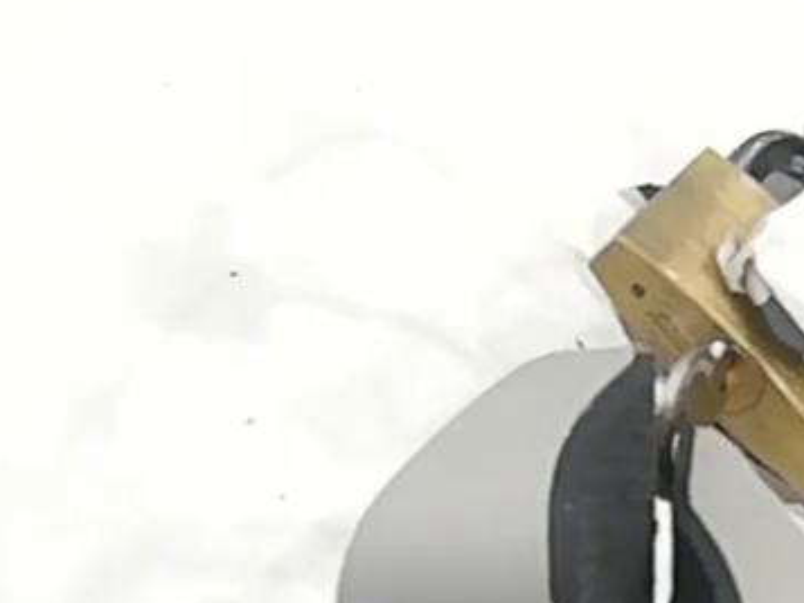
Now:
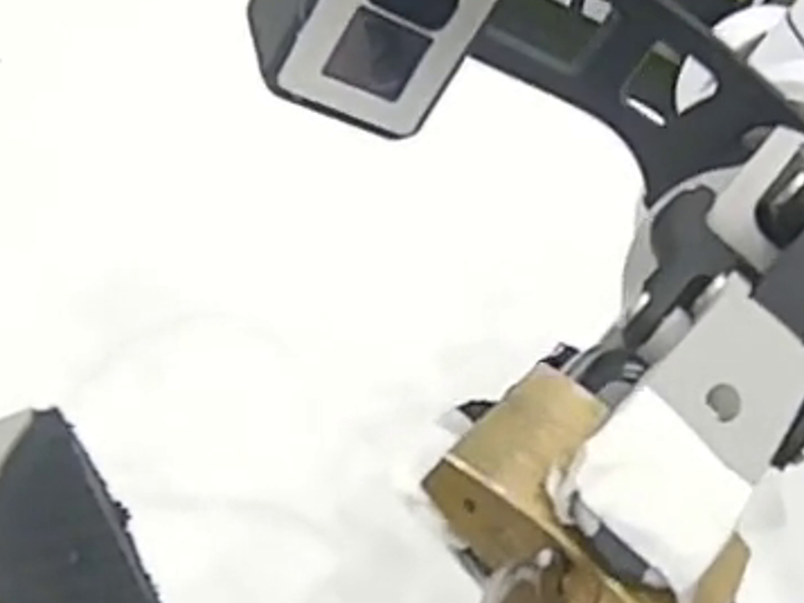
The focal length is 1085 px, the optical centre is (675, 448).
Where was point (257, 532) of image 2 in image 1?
[408, 344]
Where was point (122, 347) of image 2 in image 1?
[303, 152]
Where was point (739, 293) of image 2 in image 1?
out of view
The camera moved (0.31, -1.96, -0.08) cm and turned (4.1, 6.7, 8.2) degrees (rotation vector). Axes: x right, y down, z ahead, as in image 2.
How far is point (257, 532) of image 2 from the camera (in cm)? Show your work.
Same point in image 1: (408, 344)
Lens distortion: small
Corrected for the turn = (408, 344) rotated by (-4.1, -6.7, -8.2) degrees = (263, 469)
Disparity in y = 469 - 532 = -63 px
Pixels from centre = 469 - 448 = 21 px
Depth = (focal length × move down - pixels from centre × move ahead) / disparity = (1085 × (-1.96) - 21 × (-0.08)) / (-63) = (-2126.6 - (-1.68)) / (-63) = -2124.92 / (-63) = 33.7 cm
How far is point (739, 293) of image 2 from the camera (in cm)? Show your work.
Same point in image 1: out of view, so can't triangulate
Depth ≈ 16.4 cm
